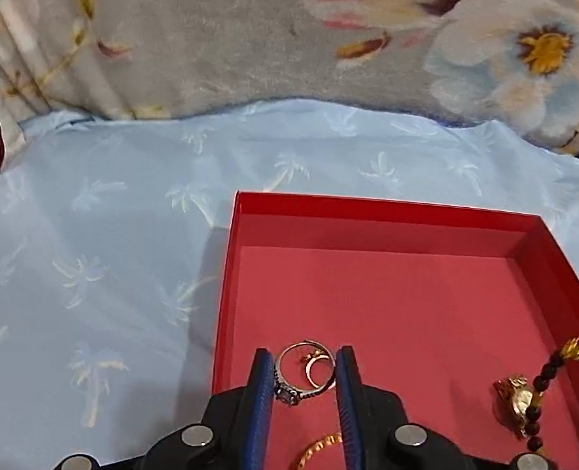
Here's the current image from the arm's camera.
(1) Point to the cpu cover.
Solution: This photo doesn't show any cpu cover.
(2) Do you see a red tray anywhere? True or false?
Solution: true
